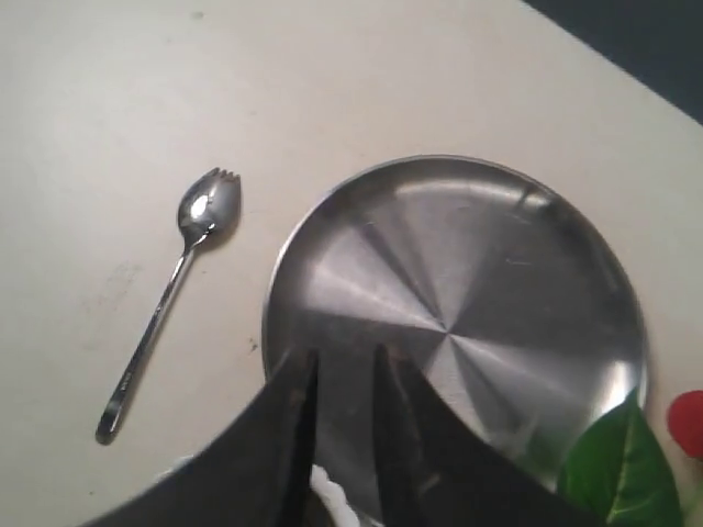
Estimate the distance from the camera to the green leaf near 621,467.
30.5 centimetres
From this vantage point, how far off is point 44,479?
33.9 centimetres
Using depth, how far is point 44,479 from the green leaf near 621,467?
34.3 centimetres
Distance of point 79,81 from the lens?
41.9 centimetres
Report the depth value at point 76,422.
34.9 centimetres
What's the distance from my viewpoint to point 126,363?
36.0 centimetres
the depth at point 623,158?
42.1 centimetres
